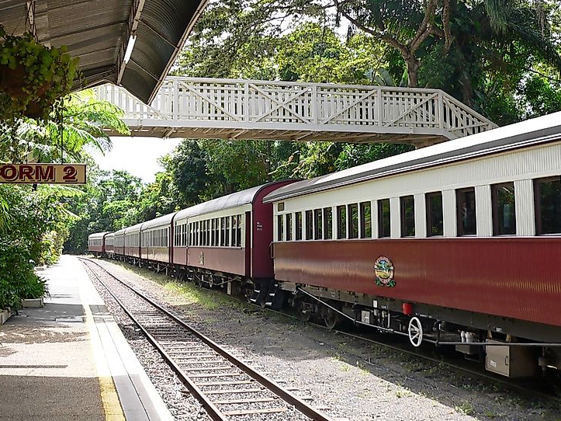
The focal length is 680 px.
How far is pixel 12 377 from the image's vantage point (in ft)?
28.4

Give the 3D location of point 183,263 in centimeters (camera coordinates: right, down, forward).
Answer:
(-412, 226, 2877)

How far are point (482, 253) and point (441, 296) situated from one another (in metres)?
1.17

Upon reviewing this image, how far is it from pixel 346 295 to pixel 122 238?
49.5 metres

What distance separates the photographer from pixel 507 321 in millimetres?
8082

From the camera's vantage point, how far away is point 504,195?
26.4 ft

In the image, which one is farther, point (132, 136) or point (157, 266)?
point (157, 266)

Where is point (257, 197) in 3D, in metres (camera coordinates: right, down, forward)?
(-0.62, -0.34, 18.08)

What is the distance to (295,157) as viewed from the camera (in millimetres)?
31848

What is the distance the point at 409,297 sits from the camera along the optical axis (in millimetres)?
10178

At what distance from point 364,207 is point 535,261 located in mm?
4651

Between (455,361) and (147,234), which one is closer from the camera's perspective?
(455,361)

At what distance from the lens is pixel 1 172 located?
394 inches

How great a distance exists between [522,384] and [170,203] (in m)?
47.5

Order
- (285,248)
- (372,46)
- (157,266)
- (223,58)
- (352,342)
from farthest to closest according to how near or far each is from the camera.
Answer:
(157,266) > (372,46) > (223,58) > (285,248) > (352,342)

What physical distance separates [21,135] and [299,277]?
22.0 ft

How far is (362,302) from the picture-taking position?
12.0m

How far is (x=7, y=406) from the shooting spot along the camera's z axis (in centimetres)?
701

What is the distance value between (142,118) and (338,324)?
6.95m

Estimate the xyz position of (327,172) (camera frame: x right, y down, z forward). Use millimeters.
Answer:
(1800, -1455, 26287)

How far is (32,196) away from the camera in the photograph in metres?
16.6

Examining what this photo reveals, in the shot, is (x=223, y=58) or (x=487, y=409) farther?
(x=223, y=58)

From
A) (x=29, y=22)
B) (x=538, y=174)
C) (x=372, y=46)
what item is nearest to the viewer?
(x=29, y=22)
